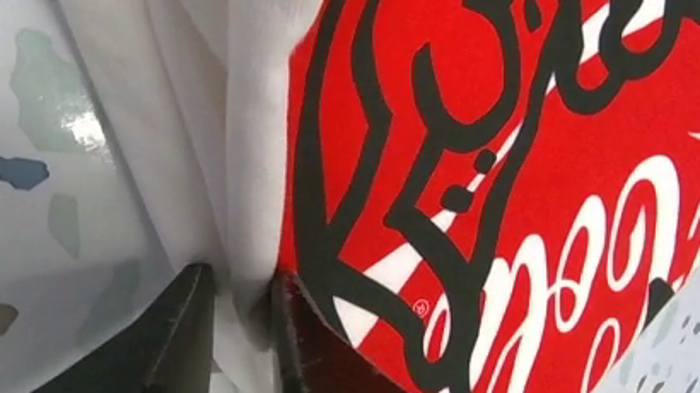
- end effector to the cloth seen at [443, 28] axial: 0.045m
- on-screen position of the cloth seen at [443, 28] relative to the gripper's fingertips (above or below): above
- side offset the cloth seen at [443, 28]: right by 0.047m
